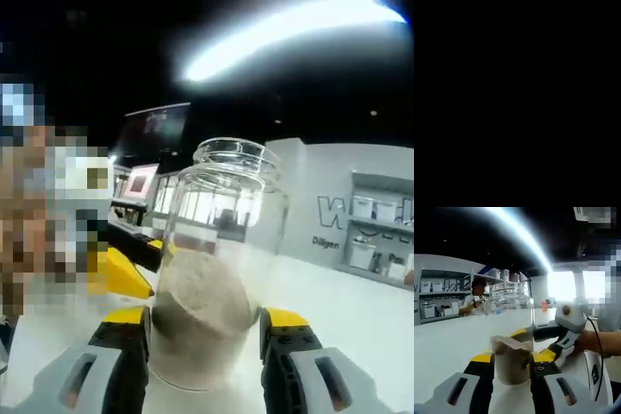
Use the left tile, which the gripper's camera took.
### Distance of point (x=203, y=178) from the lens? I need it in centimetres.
9.6 cm

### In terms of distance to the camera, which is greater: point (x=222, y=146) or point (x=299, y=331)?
point (x=222, y=146)

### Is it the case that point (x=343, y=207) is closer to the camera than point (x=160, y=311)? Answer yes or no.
no

